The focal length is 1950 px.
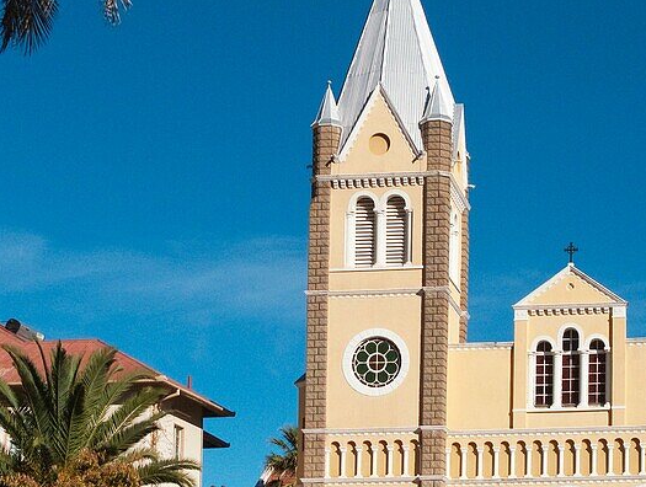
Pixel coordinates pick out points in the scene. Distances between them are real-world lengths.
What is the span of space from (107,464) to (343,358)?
55.4 ft

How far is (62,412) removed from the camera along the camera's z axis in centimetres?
3950

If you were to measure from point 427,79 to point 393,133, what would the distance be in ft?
7.53

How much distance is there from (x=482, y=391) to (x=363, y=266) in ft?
16.2

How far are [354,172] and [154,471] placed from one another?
17.4 meters

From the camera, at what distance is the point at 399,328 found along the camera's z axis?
55.1 meters

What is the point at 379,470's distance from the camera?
54.3m

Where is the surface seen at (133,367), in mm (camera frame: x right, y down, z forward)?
(-5454, 3559, 55911)

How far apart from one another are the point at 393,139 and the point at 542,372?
26.1ft

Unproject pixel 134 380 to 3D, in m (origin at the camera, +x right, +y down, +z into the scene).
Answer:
(-4.01, 2.92, 41.32)

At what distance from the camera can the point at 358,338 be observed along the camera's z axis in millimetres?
55290

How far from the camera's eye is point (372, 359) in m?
55.2

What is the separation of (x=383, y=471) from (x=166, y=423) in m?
6.21

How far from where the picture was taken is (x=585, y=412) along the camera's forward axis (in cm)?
5441

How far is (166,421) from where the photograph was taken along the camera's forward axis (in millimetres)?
54636

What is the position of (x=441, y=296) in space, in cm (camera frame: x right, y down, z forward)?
(331, 150, 5470)

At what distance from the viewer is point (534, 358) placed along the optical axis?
55116 mm

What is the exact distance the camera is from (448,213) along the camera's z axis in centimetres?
5549
